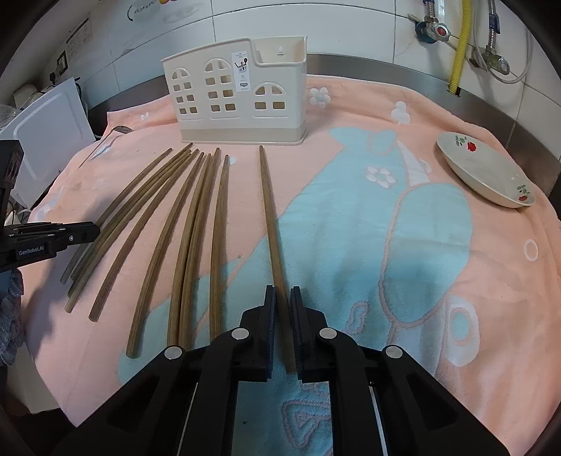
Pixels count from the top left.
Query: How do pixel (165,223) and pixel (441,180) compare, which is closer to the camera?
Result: pixel (165,223)
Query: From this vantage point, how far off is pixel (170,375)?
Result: ~5.3 centimeters
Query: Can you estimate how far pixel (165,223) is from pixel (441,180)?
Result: ~30.9 centimeters
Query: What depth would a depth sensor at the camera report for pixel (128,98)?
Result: ~36.4 centimeters
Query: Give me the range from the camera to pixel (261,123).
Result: ~24.0 centimeters
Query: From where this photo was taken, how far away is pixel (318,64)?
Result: ~27.2 centimeters
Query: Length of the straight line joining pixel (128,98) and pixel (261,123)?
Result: ~44.9 centimeters
